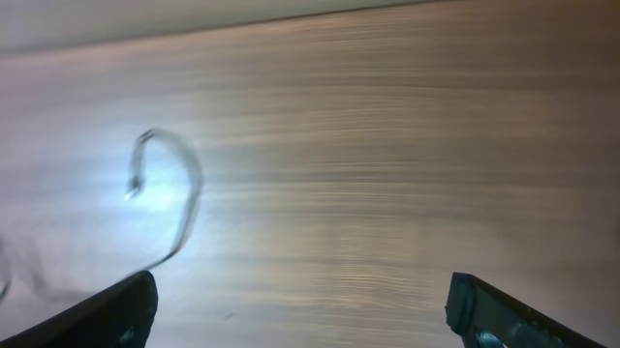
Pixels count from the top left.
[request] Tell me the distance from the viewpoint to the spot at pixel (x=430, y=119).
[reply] Approximately 393 millimeters.
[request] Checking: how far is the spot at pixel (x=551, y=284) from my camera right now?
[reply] Approximately 344 millimeters.
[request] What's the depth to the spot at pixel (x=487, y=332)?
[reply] Approximately 79 millimeters.
